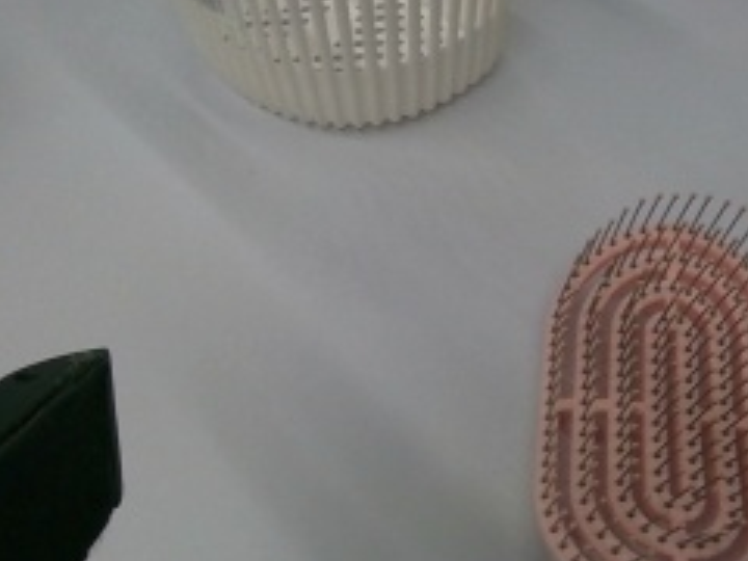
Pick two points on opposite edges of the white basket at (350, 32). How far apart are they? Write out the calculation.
Real span ≈ 11.9 cm
Edge pixels: (194, 37), (503, 37)
Apparent span = 503 − 194 = 309 px
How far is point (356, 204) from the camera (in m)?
0.25
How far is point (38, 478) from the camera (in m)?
0.07
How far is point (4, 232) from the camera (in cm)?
25.5
